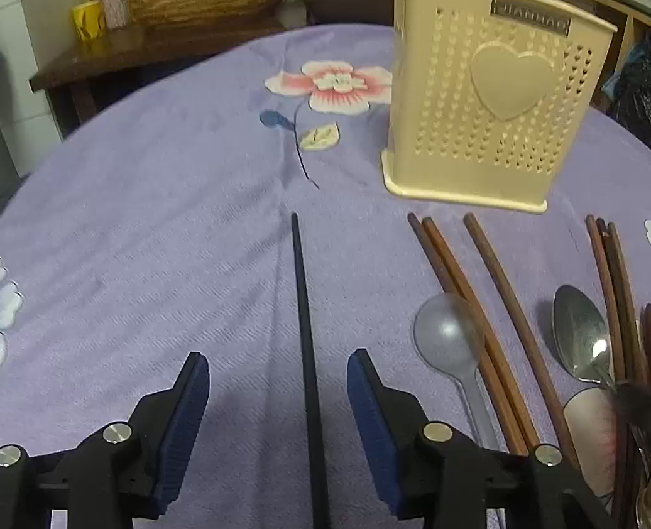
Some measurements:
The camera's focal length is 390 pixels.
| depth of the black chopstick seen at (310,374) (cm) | 17.1 |
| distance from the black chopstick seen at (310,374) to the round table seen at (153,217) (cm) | 15.0 |
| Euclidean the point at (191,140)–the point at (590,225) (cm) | 33.9 |
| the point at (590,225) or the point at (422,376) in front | point at (422,376) |
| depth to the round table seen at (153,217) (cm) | 23.6 |
